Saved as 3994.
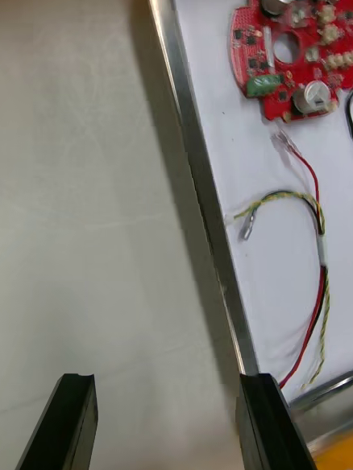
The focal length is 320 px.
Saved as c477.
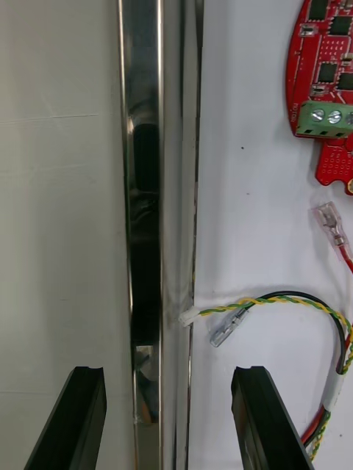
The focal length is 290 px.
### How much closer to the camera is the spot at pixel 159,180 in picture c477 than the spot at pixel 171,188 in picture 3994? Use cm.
12.1 cm.

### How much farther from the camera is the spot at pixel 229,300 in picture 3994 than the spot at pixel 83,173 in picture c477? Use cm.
9.4 cm.

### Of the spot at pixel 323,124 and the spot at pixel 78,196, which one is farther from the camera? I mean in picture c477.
The spot at pixel 78,196.

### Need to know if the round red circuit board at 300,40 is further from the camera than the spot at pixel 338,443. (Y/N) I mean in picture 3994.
N.

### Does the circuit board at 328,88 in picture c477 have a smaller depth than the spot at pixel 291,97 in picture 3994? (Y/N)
Y.

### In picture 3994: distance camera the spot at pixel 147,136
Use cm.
Around 19.1 cm.

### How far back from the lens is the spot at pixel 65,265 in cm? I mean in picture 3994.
Around 18.8 cm.

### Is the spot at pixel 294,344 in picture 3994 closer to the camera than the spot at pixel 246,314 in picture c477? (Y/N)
N.

